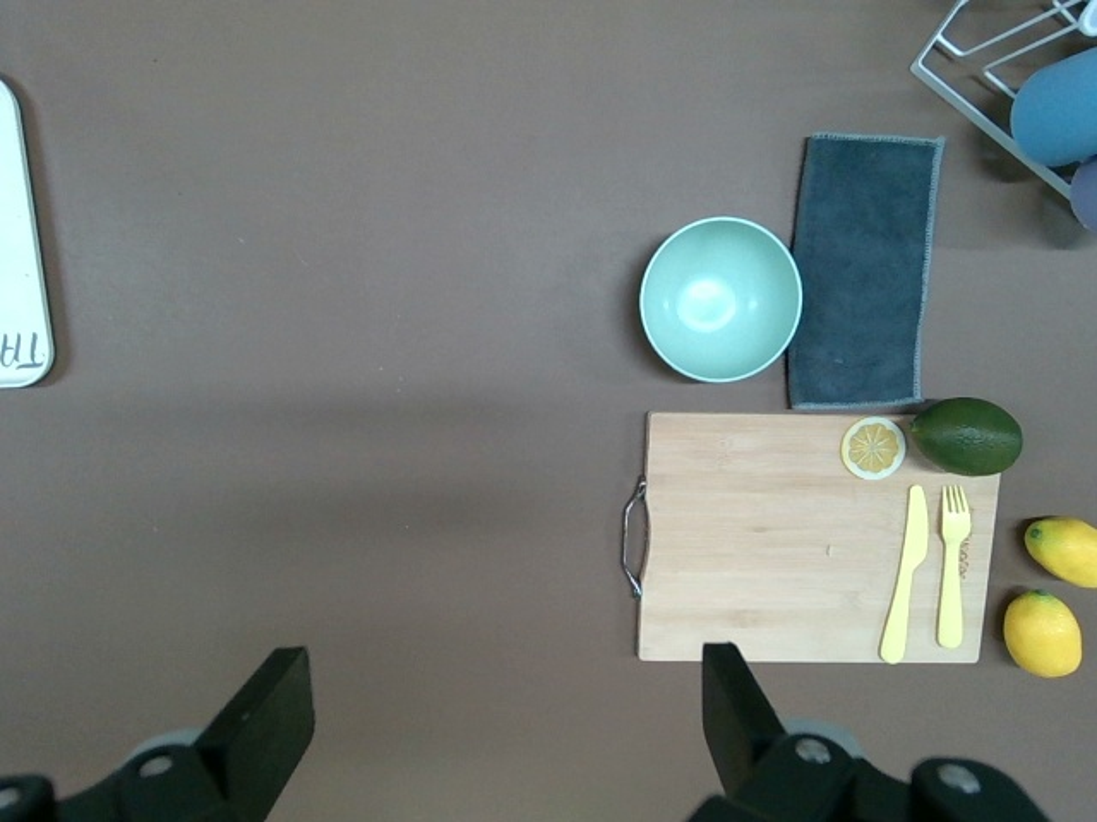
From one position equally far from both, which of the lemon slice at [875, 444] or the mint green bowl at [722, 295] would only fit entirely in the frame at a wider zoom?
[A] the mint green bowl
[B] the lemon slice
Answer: A
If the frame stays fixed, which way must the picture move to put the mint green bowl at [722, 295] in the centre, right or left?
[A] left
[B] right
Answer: A
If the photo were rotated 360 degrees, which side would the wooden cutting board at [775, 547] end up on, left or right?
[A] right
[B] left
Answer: A
